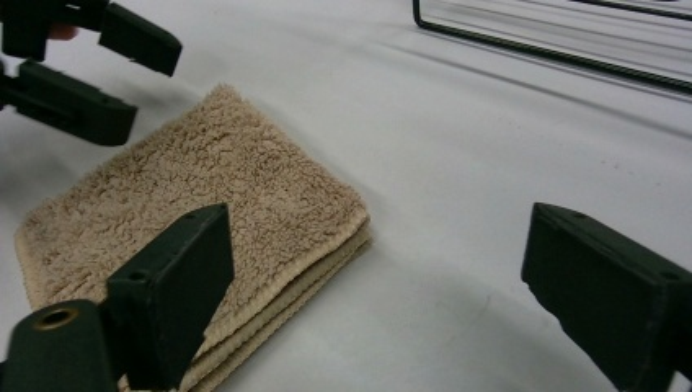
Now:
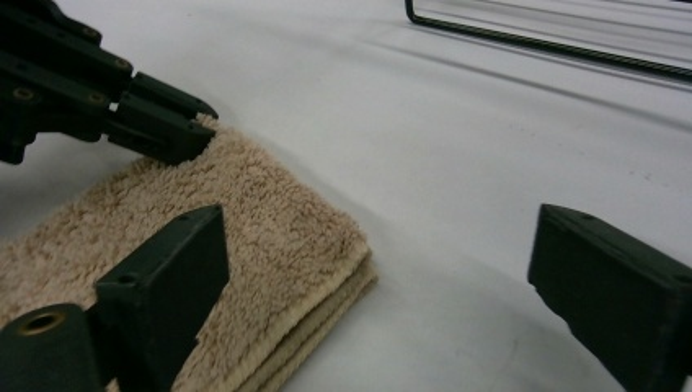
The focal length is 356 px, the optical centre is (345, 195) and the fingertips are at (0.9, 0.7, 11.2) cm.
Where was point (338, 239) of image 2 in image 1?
[343, 208]
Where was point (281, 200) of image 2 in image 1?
[293, 172]
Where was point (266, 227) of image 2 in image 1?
[279, 197]
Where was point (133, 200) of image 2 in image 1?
[153, 167]
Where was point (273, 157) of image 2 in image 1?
[286, 135]
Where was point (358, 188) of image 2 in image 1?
[360, 166]
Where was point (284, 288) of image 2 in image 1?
[292, 243]
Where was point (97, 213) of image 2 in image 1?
[122, 177]
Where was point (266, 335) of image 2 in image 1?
[274, 281]
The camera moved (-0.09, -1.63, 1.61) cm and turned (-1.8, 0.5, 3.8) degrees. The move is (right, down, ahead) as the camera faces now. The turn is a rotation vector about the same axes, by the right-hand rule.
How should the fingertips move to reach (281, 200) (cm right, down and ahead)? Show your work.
Match in image 1: (293, 172)
Lens distortion: small
With the camera's turn undone = (293, 172) rotated by (1.8, -0.5, -3.8) degrees = (288, 164)
Parallax in y = 164 - 200 = -36 px
Pixels from centre = 164 - 195 = -31 px
Depth = (focal length × move down - pixels from centre × move ahead) / parallax = (356 × (-1.63) - (-31) × 1.61) / (-36) = (-580.28 - (-49.91)) / (-36) = -530.37 / (-36) = 14.7 cm
Right of the camera = (x - centre x) × depth / focal length = (281 - 345) × 14.7 / 356 = -2.6 cm
Down from the camera = (y - centre y) × depth / focal length = (200 - 195) × 14.7 / 356 = 0.2 cm
Offset = (right, down, depth) - fingertips = (-2.6, 0.2, 14.7) - (0.9, 0.7, 11.2) = (-3.5, -0.5, 3.5) cm
Would closing now pinch that exact spot? no
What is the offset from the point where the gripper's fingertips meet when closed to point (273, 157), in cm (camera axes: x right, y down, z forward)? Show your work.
Match in image 1: (286, 135)
Lens distortion: small
With the camera's turn undone = (286, 135) rotated by (1.8, -0.5, -3.8) degrees = (278, 128)
Parallax in y = 128 - 157 = -29 px
Pixels from centre = 128 - 195 = -67 px
Depth = (focal length × move down - pixels from centre × move ahead) / parallax = (356 × (-1.63) - (-67) × 1.61) / (-29) = (-580.28 - (-107.87)) / (-29) = -472.41 / (-29) = 16.3 cm
Right of the camera = (x - centre x) × depth / focal length = (273 - 345) × 16.3 / 356 = -3.3 cm
Down from the camera = (y - centre y) × depth / focal length = (157 - 195) × 16.3 / 356 = -1.7 cm
Offset = (right, down, depth) - fingertips = (-3.3, -1.7, 16.3) - (0.9, 0.7, 11.2) = (-4.2, -2.4, 5.1) cm
Would closing now pinch that exact spot? no
